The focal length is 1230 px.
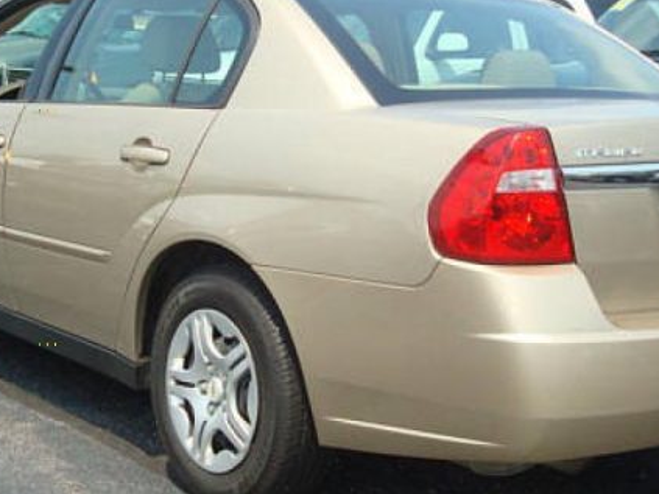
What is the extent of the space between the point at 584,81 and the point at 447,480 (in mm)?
1366

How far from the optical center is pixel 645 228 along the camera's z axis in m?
3.10

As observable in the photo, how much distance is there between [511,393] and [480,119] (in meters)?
0.71

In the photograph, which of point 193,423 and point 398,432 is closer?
point 398,432

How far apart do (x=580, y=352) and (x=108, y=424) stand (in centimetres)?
215

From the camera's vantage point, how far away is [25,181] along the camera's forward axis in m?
4.37

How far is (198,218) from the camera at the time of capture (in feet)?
11.8

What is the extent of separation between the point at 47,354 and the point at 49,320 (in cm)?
113

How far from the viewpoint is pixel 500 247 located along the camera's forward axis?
295cm

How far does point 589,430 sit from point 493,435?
234 mm

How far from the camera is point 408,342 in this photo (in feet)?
10.0

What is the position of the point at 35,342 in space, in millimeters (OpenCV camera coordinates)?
(-1072, 346, 4479)

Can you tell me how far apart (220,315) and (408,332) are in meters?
0.75

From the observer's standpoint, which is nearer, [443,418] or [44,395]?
[443,418]

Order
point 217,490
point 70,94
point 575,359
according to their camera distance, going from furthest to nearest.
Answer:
point 70,94, point 217,490, point 575,359

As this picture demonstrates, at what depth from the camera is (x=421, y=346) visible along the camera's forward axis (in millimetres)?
3032

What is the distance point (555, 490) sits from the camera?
12.9 ft

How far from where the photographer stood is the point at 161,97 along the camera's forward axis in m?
3.98

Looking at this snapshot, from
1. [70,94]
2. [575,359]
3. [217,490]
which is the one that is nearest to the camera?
[575,359]

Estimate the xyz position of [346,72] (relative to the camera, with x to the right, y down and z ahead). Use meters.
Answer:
(0.05, -0.49, 3.46)

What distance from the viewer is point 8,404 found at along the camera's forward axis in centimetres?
470

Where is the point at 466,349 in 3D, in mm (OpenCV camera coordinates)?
(331, 248, 2954)

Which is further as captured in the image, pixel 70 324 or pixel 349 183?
pixel 70 324
